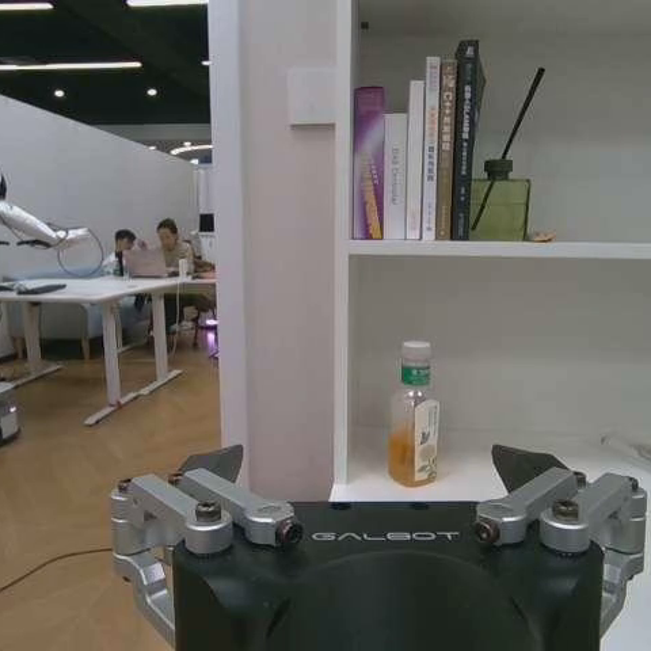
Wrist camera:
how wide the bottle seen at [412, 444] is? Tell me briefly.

Close to 2.6 inches.

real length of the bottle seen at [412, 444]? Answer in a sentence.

That's around 8.0 inches.

